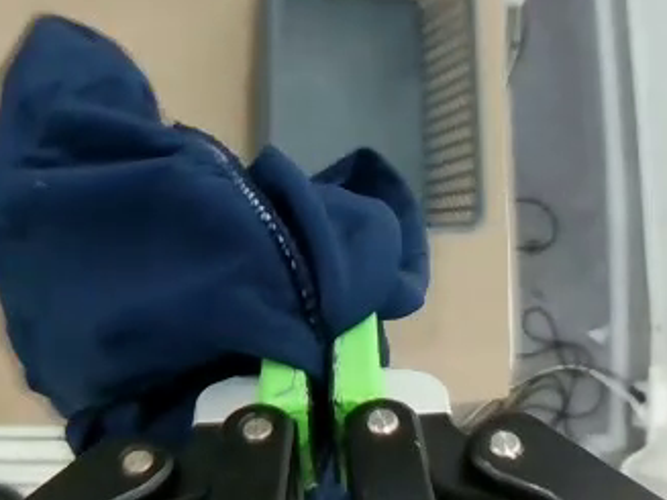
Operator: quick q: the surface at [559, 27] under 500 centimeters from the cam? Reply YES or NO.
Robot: YES
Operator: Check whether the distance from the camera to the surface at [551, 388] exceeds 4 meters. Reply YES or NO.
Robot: NO
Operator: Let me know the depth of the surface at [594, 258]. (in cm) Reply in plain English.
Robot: From the lens, the surface at [594, 258] is about 202.3 centimeters away.
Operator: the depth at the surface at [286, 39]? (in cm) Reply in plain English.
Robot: The surface at [286, 39] has a depth from the camera of 81.0 centimeters.
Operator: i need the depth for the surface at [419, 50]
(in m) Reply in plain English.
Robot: In camera coordinates, the surface at [419, 50] has a depth of 0.862 meters.
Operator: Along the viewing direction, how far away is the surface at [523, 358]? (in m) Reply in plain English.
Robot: The surface at [523, 358] sits 1.938 meters from the camera.
